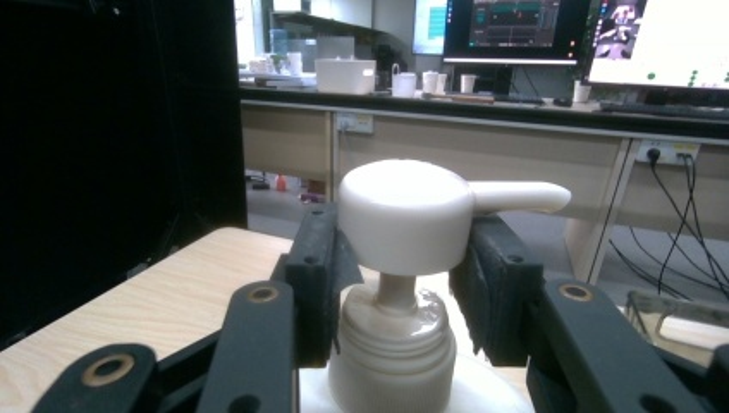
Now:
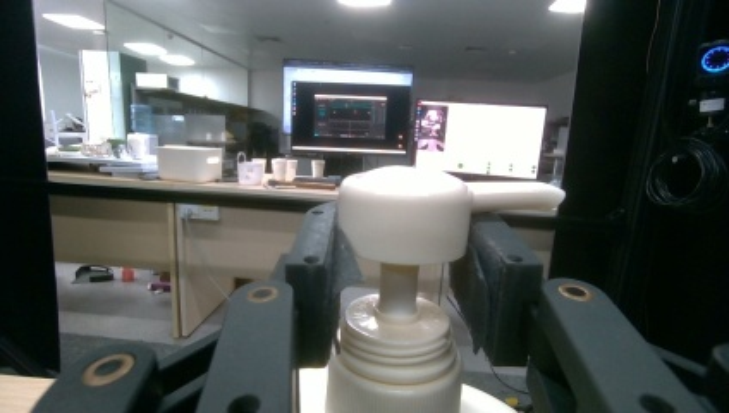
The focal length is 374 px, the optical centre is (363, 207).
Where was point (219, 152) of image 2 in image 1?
[373, 64]
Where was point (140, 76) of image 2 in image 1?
[277, 1]
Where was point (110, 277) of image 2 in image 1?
[267, 187]
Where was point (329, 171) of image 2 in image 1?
[479, 87]
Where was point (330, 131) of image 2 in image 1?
[488, 40]
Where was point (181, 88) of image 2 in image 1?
[312, 11]
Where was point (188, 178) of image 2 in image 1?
[344, 90]
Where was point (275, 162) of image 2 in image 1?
[427, 75]
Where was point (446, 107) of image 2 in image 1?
[644, 0]
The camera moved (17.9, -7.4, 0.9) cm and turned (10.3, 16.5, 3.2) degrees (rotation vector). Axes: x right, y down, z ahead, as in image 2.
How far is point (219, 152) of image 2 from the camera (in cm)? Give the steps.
Match in image 1: (373, 64)
Lens distortion: small
With the camera's turn undone = (373, 64) rotated by (-10.3, -16.5, -3.2) degrees = (259, 136)
Shift in x = 259 - 219 = 40 px
Pixels from centre = 259 - 363 = -104 px
Depth = (focal length * move right - pixels from centre * move ahead) / shift = (374 * 17.9 - (-104) * 0.9) / 40 = (6694.6 - (-93.6)) / 40 = 6788.2 / 40 = 169.7 cm
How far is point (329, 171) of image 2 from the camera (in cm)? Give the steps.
Match in image 1: (479, 87)
Lens distortion: small
With the camera's turn undone = (479, 87) rotated by (-10.3, -16.5, -3.2) degrees = (361, 159)
Shift in x = 361 - 329 = 32 px
Pixels from centre = 361 - 363 = -2 px
Depth = (focal length * move right - pixels from centre * move ahead) / shift = (374 * 17.9 - (-2) * 0.9) / 32 = (6694.6 - (-1.8)) / 32 = 6696.4 / 32 = 209.3 cm
